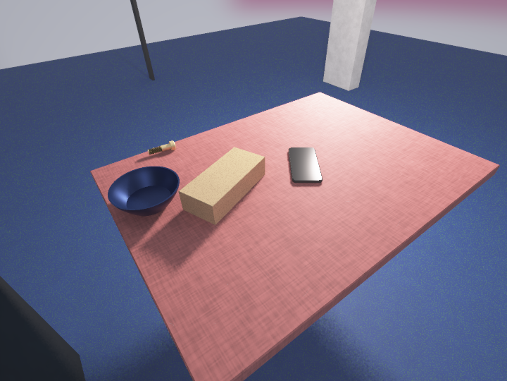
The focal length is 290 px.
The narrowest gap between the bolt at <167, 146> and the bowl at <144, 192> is 11.1cm.
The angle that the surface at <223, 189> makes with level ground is 1°.
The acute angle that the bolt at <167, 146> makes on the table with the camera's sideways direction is 29°.
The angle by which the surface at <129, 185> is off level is 55°.
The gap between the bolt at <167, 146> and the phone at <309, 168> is 29.5cm.
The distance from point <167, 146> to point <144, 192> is 17.7cm.
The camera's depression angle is 40°.
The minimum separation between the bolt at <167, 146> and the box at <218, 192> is 17.1cm.
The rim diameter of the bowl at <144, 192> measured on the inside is 13.4cm.
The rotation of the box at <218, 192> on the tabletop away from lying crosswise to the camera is 58°.
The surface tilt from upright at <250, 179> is 0°.
